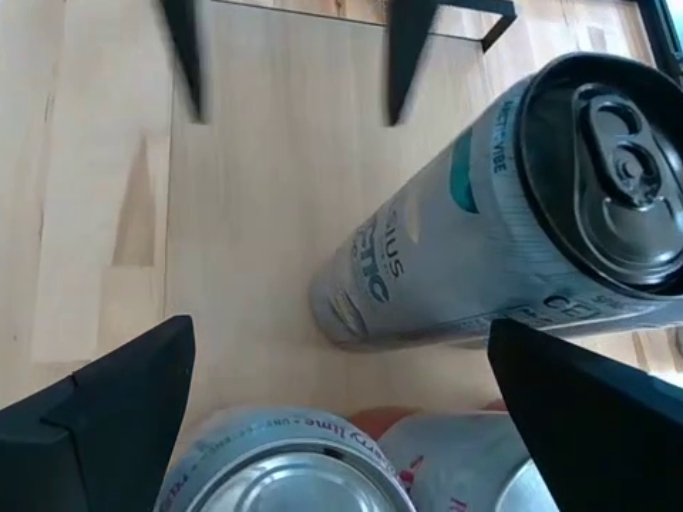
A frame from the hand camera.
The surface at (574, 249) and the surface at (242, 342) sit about sixteen centimetres from each other.
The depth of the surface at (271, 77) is twenty-six centimetres.
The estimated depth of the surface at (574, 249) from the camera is nine centimetres.
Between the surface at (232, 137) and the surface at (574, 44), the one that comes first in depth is the surface at (232, 137).
